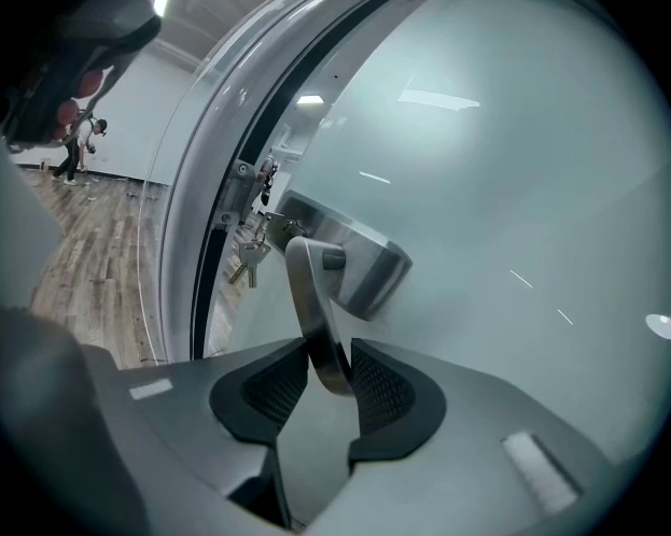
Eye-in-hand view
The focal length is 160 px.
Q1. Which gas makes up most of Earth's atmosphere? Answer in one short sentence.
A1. Nitrogen makes up most of Earth's atmosphere.

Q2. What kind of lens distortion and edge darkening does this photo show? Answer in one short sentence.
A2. It has a curved, fisheye-like distortion with dark corners.

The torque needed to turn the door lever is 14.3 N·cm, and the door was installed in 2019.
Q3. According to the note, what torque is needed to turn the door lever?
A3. 14.3 N·cm

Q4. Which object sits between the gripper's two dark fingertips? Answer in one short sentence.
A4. A metal door handle lever sits between the fingertips.

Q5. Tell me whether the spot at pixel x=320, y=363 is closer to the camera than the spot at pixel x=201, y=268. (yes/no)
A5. Yes

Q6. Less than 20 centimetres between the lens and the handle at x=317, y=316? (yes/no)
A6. Yes

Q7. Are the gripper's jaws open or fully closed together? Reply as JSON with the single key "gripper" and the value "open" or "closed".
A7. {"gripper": "open"}

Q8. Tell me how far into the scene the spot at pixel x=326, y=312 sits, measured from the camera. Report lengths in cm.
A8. 10.0

